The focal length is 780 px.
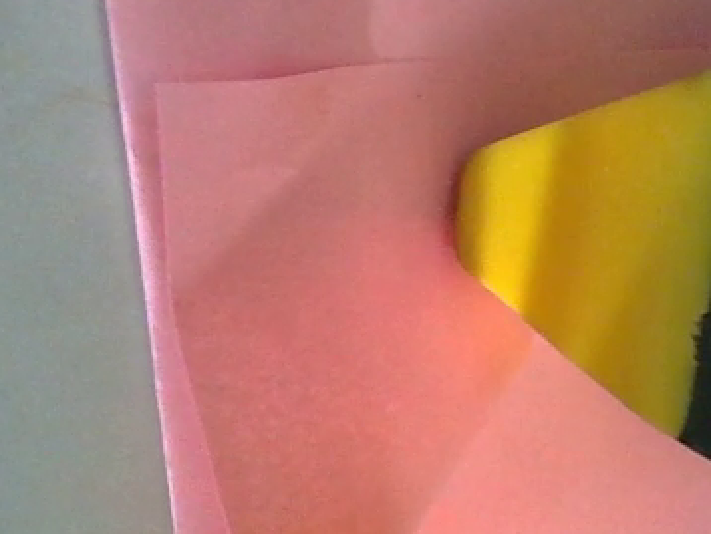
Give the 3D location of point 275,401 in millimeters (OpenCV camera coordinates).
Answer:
(-9, 16, 96)

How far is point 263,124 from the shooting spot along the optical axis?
0.085 metres

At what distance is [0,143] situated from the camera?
0.074 m

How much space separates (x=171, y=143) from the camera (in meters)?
0.081

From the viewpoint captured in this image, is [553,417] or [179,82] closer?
[179,82]

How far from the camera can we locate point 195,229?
0.085m

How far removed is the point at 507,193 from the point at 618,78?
32 mm

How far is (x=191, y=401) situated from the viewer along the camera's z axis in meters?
0.090

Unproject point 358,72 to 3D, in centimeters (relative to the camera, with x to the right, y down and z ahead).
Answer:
(0.1, -2.2, 8.9)

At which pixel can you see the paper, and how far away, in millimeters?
[318,326], 96 millimeters

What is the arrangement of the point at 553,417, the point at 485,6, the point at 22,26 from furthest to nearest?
the point at 553,417 → the point at 485,6 → the point at 22,26

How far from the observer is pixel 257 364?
93 millimetres

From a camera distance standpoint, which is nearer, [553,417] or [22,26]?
[22,26]

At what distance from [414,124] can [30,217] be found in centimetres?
4.3

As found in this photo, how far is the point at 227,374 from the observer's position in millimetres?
91

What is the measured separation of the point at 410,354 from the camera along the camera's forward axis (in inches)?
4.11

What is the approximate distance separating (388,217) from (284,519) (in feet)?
0.135

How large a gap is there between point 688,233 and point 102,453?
0.065 metres
